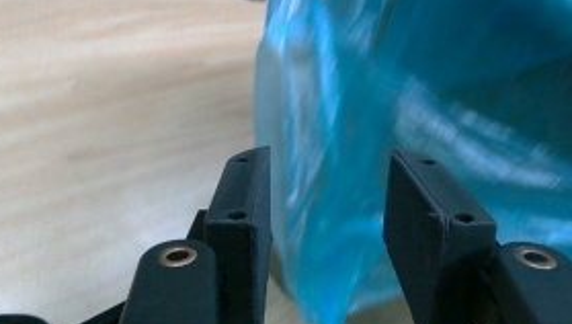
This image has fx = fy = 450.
Is the spot at pixel (398, 158) nearer than 24 cm to the camera or not?
Answer: yes
Is the spot at pixel (124, 261) nearer than 60 cm to the camera or not?
Answer: yes
Is the spot at pixel (534, 189) nearer than 20 cm to the camera or not?
Answer: yes
Is the spot at pixel (68, 93) nearer than 67 cm to the camera or not?
Answer: yes
